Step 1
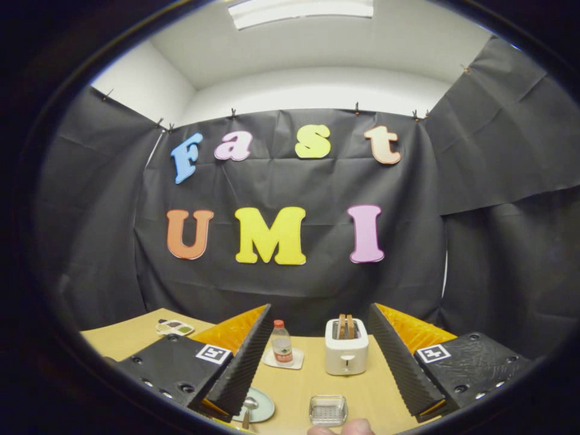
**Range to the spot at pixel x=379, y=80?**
around 36.8 inches

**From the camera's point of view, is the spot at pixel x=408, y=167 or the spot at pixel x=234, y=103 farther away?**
the spot at pixel x=234, y=103

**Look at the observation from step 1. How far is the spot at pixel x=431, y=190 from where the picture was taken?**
around 28.2 inches

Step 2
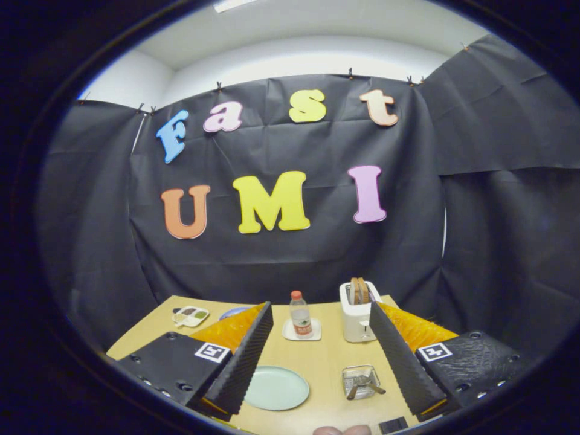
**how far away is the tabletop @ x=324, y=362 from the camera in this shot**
around 15.9 inches

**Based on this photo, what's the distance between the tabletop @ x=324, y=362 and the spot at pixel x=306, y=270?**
around 20.7 inches

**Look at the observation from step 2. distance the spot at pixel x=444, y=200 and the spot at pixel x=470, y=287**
around 19.5 inches

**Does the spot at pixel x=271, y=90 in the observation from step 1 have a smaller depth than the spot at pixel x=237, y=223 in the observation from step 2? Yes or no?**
no

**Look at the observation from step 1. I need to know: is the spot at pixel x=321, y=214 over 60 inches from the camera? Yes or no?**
no

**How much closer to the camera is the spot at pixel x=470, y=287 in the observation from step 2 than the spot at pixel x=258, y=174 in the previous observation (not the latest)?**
18.7 inches

